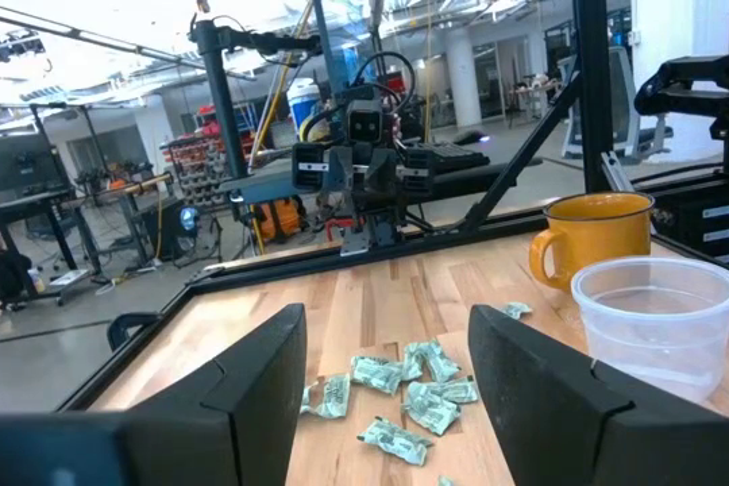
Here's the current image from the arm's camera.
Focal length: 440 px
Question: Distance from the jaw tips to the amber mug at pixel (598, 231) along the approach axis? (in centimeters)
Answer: 26.3

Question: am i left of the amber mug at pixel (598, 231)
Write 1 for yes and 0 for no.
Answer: 1

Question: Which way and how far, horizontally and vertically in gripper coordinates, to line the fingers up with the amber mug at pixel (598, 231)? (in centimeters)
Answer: right: 20.5, down: 6.0

